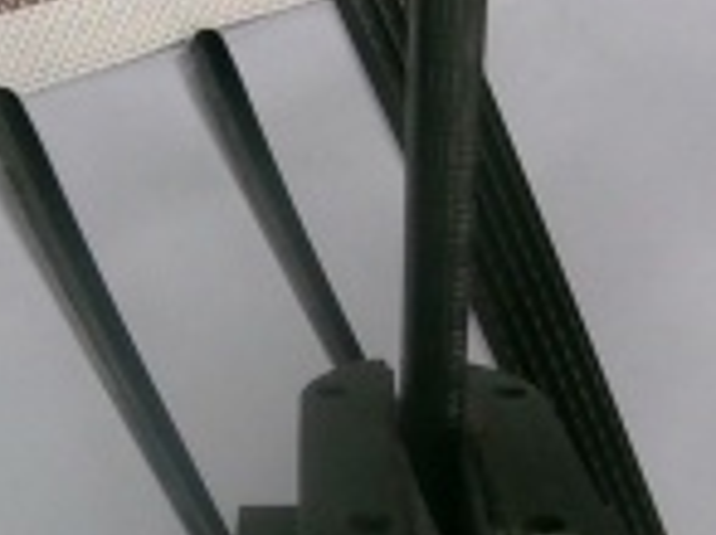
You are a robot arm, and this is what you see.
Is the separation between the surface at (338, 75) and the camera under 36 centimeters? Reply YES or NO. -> YES
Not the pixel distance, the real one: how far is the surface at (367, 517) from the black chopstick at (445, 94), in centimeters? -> 3.3 centimeters
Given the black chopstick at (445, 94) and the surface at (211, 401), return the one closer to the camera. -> the black chopstick at (445, 94)
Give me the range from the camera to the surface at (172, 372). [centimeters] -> 18.8 centimeters
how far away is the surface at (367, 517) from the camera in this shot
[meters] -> 0.081 meters
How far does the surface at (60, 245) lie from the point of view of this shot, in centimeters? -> 18.1 centimeters
